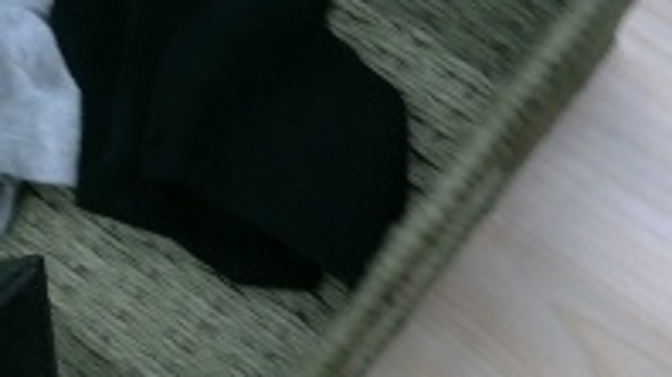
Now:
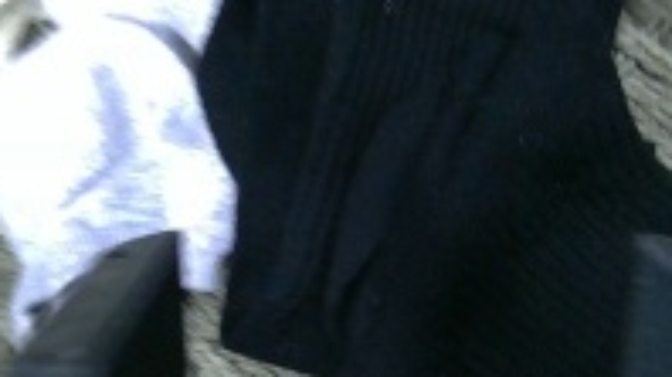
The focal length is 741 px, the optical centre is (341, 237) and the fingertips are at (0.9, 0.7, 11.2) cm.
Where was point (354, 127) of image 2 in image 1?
[152, 44]
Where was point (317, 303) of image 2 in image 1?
[138, 161]
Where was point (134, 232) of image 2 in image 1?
[14, 146]
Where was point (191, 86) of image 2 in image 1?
[50, 35]
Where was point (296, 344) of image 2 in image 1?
[128, 200]
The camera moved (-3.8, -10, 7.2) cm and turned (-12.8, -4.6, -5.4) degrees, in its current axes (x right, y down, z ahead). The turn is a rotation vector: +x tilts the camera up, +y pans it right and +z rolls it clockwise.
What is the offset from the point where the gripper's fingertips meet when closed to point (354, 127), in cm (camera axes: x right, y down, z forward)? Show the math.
Same point in image 1: (152, 44)
Lens distortion: small
Corrected for the turn = (152, 44) rotated by (12.8, 4.6, 5.4) degrees = (229, -158)
Shift in y = -158 - 127 = -285 px
Pixels from centre = -158 - 237 = -395 px
Depth = (focal length * move down - pixels from centre * move ahead) / shift = (741 * (-10) - (-395) * 7.2) / (-285) = (-7410 - (-2844)) / (-285) = -4566 / (-285) = 16.0 cm
Right of the camera = (x - centre x) * depth / focal length = (354 - 341) * 16.0 / 741 = 0.3 cm
Down from the camera = (y - centre y) * depth / focal length = (127 - 237) * 16.0 / 741 = -2.4 cm
From the fingertips = (right, down, depth) - fingertips = (0.3, -2.4, 16.0) - (0.9, 0.7, 11.2) = (-0.6, -3.1, 4.8) cm
Is that point where the fingertips would close? no
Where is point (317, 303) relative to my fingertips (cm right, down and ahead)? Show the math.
Same point in image 1: (138, 161)
Lens distortion: small
Corrected for the turn = (138, 161) rotated by (12.8, 4.6, 5.4) degrees = (208, -27)
Shift in y = -27 - 303 = -330 px
Pixels from centre = -27 - 237 = -264 px
Depth = (focal length * move down - pixels from centre * move ahead) / shift = (741 * (-10) - (-264) * 7.2) / (-330) = (-7410 - (-1900.8)) / (-330) = -5509.2 / (-330) = 16.7 cm
Right of the camera = (x - centre x) * depth / focal length = (317 - 341) * 16.7 / 741 = -0.5 cm
Down from the camera = (y - centre y) * depth / focal length = (303 - 237) * 16.7 / 741 = 1.5 cm
From the fingertips = (right, down, depth) - fingertips = (-0.5, 1.5, 16.7) - (0.9, 0.7, 11.2) = (-1.4, 0.8, 5.5) cm
Is that point where the fingertips would close? no
